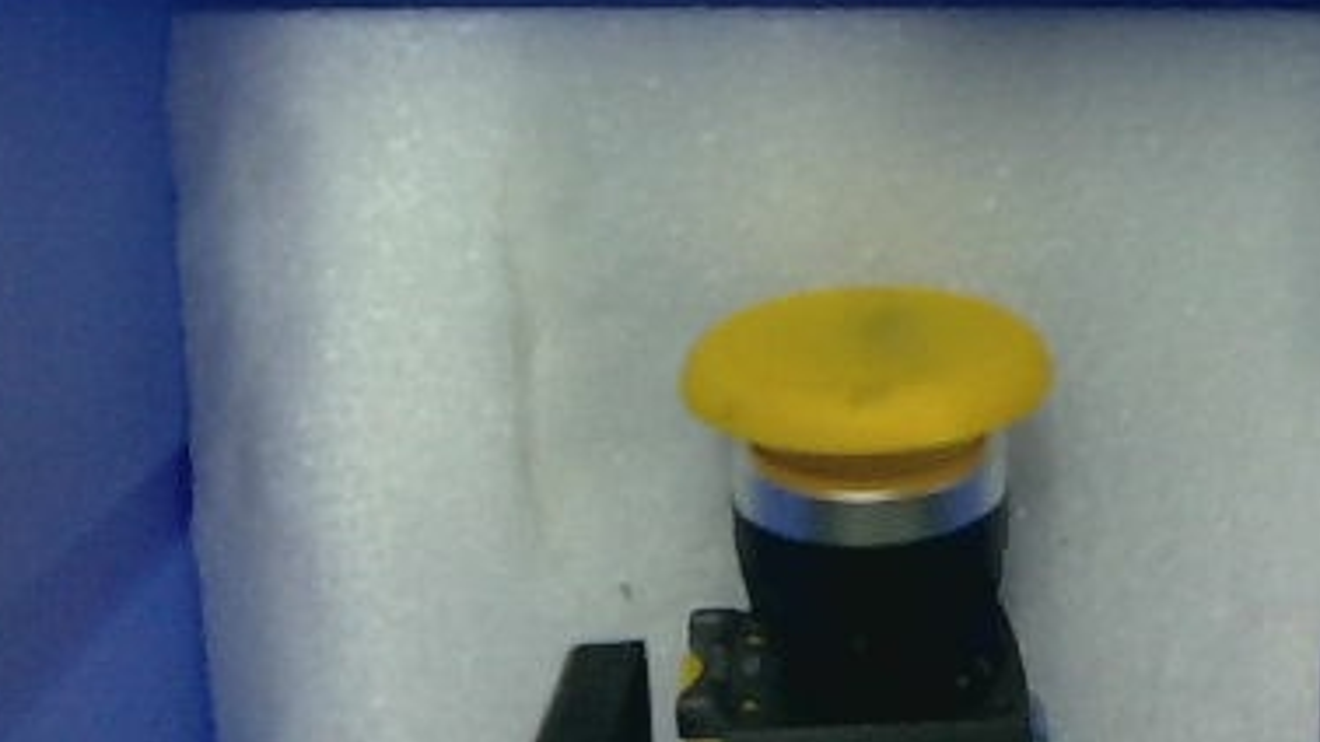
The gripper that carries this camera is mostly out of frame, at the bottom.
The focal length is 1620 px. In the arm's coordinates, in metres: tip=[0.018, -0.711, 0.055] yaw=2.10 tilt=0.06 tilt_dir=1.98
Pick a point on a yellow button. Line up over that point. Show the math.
Yellow button: at (849, 372)
Where the gripper would land: (969, 680)
Error right in the picture ~ -0.012 m
Error up in the picture ~ 0.033 m
Picture right, in the arm's axes = (cos(yaw), sin(yaw)) = (cos(2.10), sin(2.10)) = (-0.505, 0.863)
Picture up, in the arm's axes = (-sin(yaw), cos(yaw)) = (-0.863, -0.505)
Move = error right * picture right + error up * picture up = -0.012 * (-0.505, 0.863) + 0.033 * (-0.863, -0.505) = (-0.022, -0.027) m
New position = tip + move = (0.018, -0.711) + (-0.022, -0.027) = (-0.004, -0.738) m
Distance to move = sqrt((-0.022)**2 + (-0.027)**2) = 0.035 m
Lined up before moving (within 0.02 m)? 0.035 >= 0.02, so no
